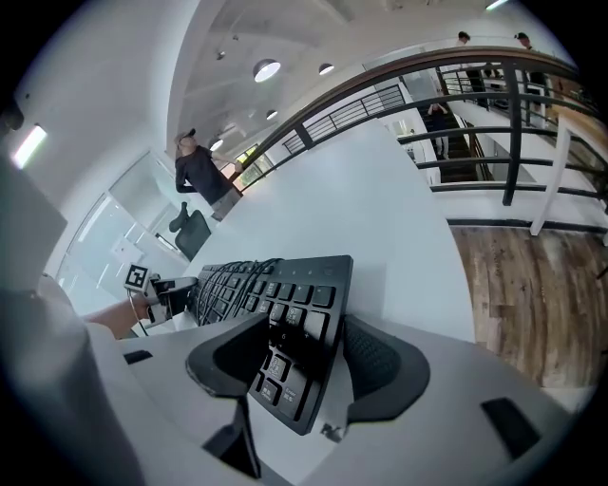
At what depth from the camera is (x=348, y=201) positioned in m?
0.207

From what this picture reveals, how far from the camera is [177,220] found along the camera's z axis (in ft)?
3.389

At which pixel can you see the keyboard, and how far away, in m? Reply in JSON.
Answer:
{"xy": [285, 285], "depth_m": 0.115}

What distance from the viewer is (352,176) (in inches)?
10.01

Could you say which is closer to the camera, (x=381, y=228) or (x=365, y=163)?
(x=381, y=228)

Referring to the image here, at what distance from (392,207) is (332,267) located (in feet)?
0.362

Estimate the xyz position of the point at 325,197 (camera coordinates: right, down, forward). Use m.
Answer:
(0.037, -0.089, 0.257)

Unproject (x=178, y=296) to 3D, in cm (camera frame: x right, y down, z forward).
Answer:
(-32.7, 13.1, 28.5)

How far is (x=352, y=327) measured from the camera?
76mm

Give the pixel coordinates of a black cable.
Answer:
(228, 275)

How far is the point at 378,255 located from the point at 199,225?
1366 millimetres

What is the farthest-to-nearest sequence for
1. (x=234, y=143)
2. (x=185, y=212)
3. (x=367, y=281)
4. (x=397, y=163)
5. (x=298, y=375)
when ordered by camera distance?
(x=234, y=143), (x=185, y=212), (x=397, y=163), (x=367, y=281), (x=298, y=375)

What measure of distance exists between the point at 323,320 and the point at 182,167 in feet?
6.159

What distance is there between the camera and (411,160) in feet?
0.587

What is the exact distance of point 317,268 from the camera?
109 mm

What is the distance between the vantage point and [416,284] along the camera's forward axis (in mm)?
88

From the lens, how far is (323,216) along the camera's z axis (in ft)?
0.715

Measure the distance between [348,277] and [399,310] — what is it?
4.5 centimetres

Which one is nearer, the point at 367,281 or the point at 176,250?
the point at 367,281
